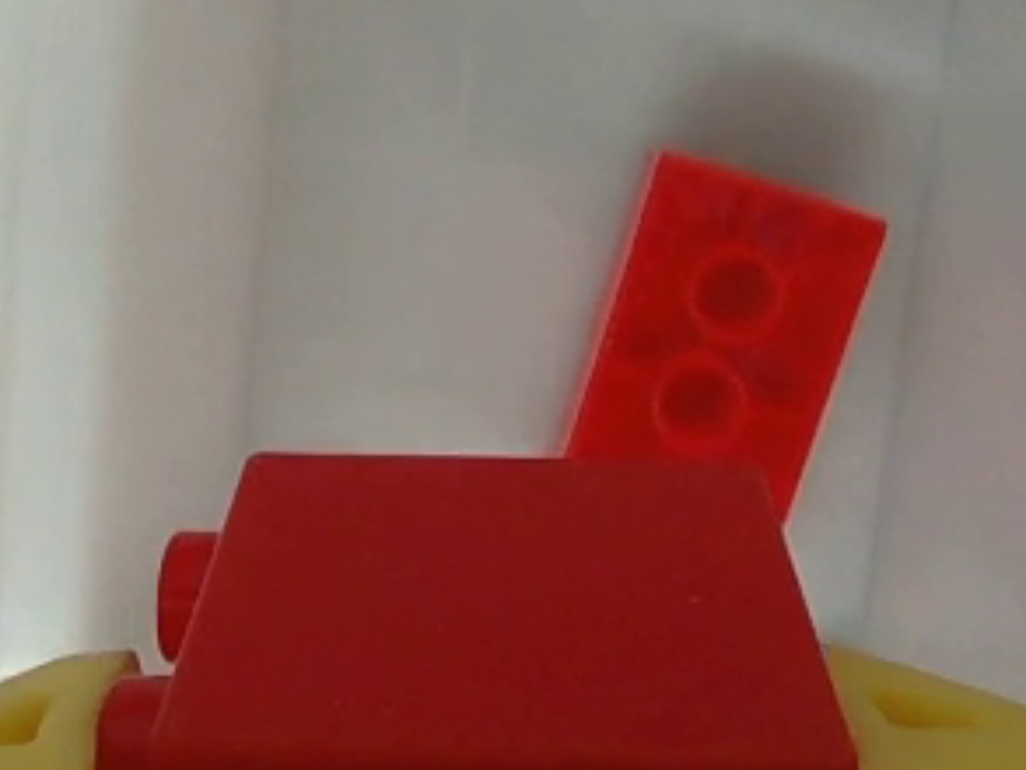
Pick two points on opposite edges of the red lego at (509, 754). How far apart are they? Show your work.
Actual span: about 4.2 cm
Opposite edges: (99, 754), (852, 754)
Span in pixels = 852 - 99 = 753 px
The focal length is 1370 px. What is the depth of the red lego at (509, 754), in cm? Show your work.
Distance from the camera = focal length * actual span / span in pixels = 1370 * 4.2 / 753 = 7.6 cm
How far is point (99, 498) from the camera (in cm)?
13.7
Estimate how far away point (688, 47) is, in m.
0.202
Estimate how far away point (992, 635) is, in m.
0.162
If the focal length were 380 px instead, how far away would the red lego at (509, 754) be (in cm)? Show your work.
Distance from the camera = focal length * actual span / span in pixels = 380 * 4.2 / 753 = 2.1 cm
